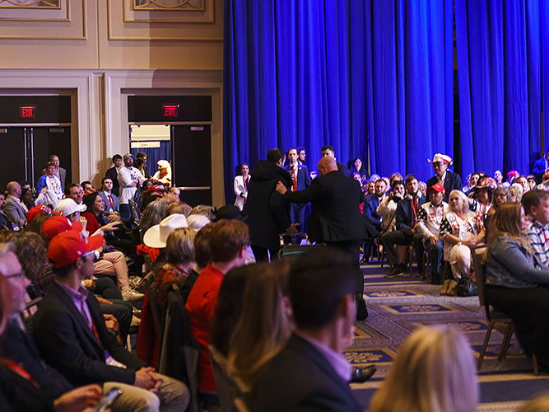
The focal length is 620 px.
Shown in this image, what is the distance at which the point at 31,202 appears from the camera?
11795 mm

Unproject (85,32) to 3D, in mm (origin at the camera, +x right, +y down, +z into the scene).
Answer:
(-4118, -3772, 13713)

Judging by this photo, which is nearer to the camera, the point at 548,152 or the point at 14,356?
the point at 14,356

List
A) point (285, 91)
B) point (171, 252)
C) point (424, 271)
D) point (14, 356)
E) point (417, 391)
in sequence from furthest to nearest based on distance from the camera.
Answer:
point (285, 91), point (424, 271), point (171, 252), point (14, 356), point (417, 391)

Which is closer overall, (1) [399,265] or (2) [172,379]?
(2) [172,379]

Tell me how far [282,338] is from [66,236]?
4.29ft

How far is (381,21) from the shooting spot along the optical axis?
14.0 metres

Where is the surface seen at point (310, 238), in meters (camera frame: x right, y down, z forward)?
(0.36, 0.32, 6.16)

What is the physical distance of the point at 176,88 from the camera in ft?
46.2

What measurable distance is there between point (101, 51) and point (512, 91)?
9.48 m

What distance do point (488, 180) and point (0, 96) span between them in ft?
33.8

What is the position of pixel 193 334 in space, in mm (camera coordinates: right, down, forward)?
(-378, 604, 2937)

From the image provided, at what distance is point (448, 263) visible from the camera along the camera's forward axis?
750cm

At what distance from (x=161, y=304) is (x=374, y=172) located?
11.4 meters

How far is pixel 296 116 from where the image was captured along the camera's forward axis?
1412 centimetres

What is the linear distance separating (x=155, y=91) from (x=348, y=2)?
4.81 metres

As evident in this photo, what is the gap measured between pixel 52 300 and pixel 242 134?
1136 cm

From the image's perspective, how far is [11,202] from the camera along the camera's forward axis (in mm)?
8964

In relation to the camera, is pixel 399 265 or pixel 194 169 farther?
pixel 194 169

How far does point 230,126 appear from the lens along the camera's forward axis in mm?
13896

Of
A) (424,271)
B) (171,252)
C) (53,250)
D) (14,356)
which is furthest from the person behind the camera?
(424,271)

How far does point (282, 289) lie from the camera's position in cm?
203

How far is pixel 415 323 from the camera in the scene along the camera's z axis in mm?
5650
